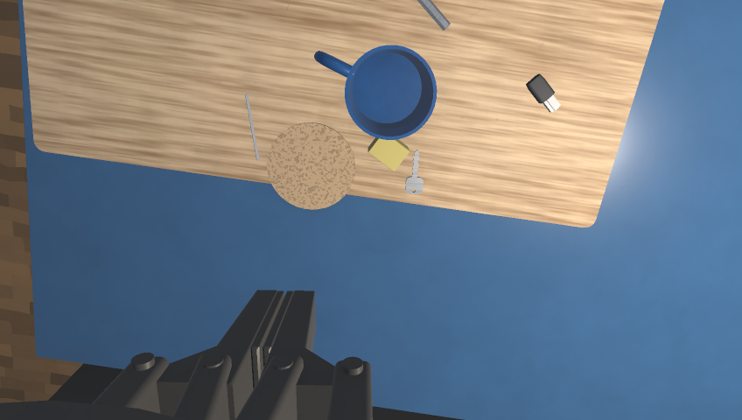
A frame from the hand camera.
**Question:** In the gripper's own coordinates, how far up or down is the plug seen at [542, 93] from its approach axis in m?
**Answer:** 0.057m up

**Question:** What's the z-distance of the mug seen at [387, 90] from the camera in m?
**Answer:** 0.477m

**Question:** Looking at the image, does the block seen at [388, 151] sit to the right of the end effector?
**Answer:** yes

